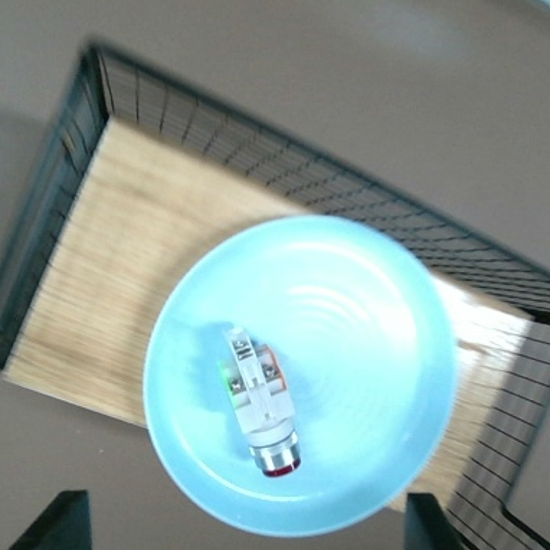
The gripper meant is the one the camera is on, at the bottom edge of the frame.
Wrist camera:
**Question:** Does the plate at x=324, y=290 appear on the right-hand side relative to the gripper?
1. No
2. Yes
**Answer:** 2

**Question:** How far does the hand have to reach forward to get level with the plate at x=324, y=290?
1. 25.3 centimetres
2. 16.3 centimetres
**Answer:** 2

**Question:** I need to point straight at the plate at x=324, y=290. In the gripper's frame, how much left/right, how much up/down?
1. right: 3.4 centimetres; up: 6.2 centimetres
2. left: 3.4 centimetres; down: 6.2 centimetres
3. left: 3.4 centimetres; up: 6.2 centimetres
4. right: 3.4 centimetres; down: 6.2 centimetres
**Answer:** 1

